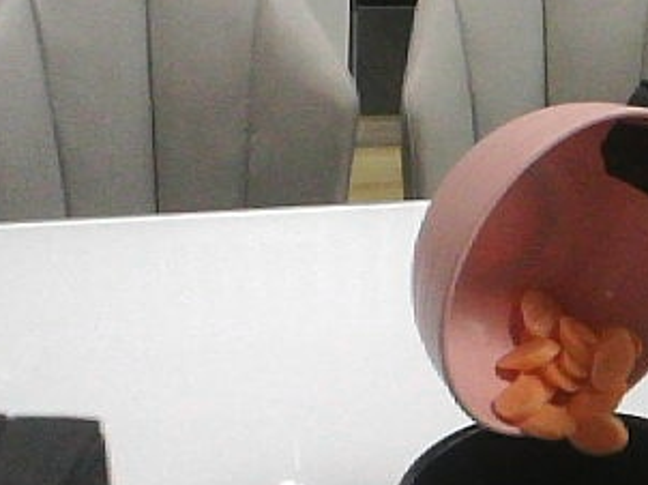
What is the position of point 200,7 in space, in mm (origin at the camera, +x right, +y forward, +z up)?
(-147, 1295, 283)

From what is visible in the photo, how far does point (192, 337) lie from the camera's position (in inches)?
28.33

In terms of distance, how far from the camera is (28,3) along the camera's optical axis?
1.233 meters

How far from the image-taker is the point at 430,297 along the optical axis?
0.353m

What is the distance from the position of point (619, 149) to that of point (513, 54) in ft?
3.295

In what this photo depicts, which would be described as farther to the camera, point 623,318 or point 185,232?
point 185,232

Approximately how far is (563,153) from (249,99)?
0.935m

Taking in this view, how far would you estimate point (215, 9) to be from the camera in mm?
1293

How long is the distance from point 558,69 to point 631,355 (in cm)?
101.9

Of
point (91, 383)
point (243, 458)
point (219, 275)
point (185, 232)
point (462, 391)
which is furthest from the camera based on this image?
point (185, 232)

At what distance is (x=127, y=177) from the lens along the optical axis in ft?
4.304

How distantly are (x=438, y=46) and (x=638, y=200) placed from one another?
90.2cm

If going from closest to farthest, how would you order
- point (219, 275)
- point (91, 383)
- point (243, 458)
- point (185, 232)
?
point (243, 458)
point (91, 383)
point (219, 275)
point (185, 232)

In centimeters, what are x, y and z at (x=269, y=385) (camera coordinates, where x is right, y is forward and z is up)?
(-3.4, 66.4, -8.9)

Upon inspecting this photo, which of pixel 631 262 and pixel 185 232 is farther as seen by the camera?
pixel 185 232

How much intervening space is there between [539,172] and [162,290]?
1.473ft

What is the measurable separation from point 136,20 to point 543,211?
978 mm

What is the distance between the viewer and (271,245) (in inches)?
34.04

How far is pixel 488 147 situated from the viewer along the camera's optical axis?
354 millimetres

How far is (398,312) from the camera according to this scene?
757 millimetres

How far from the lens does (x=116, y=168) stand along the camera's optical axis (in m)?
1.301

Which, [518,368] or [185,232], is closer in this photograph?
[518,368]

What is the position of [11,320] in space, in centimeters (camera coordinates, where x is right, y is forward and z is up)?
(-21.2, 74.4, -5.4)
